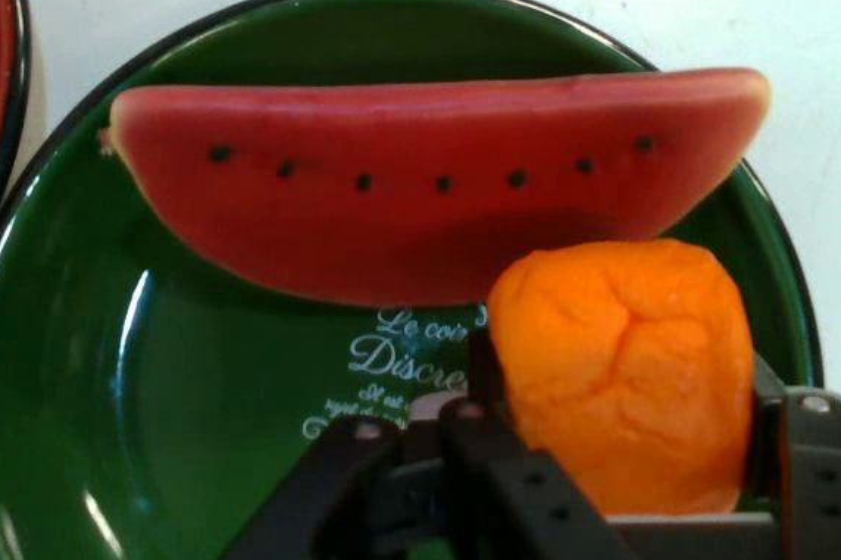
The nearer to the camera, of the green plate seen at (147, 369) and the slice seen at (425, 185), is the slice.
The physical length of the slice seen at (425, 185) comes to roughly 0.141 meters.
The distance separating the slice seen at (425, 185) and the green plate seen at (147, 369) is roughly 0.104 meters.
